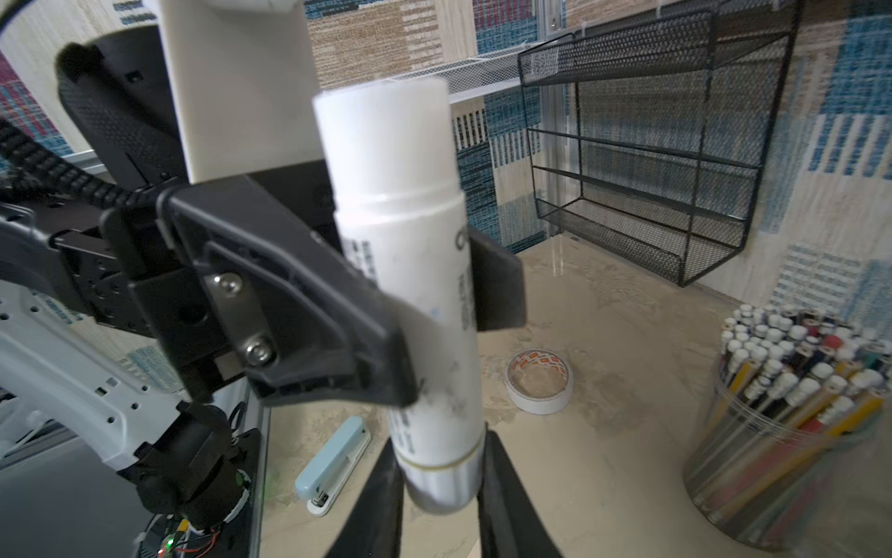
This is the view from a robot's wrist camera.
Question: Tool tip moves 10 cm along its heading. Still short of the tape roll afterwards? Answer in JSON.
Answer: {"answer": true}

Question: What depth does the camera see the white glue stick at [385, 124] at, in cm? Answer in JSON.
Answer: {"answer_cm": 4.7}

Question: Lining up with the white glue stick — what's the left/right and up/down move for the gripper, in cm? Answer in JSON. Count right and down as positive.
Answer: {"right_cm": -0.7, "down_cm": -8.5}

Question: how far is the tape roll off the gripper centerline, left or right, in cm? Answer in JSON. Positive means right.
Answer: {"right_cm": 13.0}

